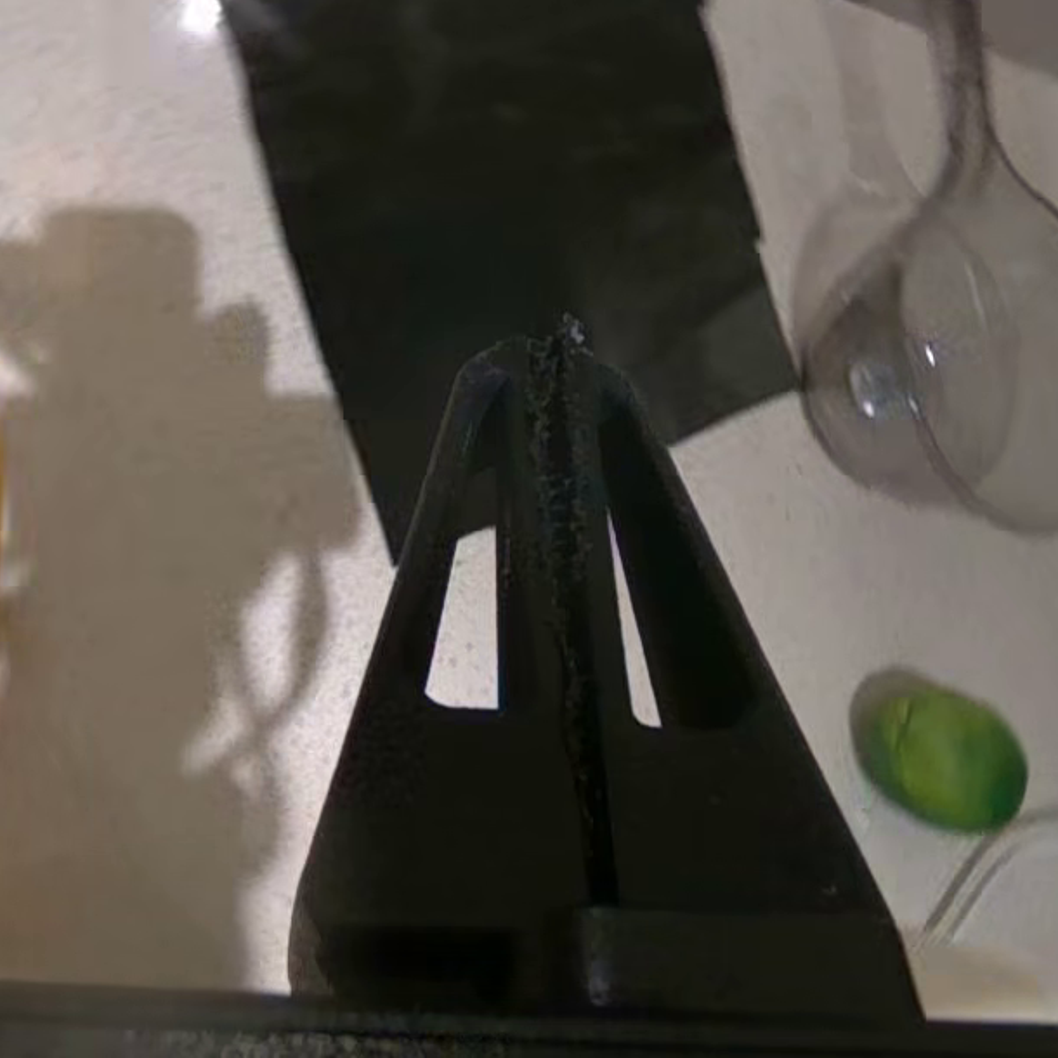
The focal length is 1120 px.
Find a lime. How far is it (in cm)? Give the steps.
Location: (940, 758)
Edges: (852, 720), (1026, 793)
Apparent size = √((1026 − 852)² + (793 − 720)²) = 189 px
Physical size ≈ 8.5 cm
Depth = focal length × physical size / apparent size = 1120 × 8.5 / 189 = 50.4 cm
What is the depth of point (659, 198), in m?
0.530
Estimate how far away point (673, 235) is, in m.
0.530
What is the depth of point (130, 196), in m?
0.410
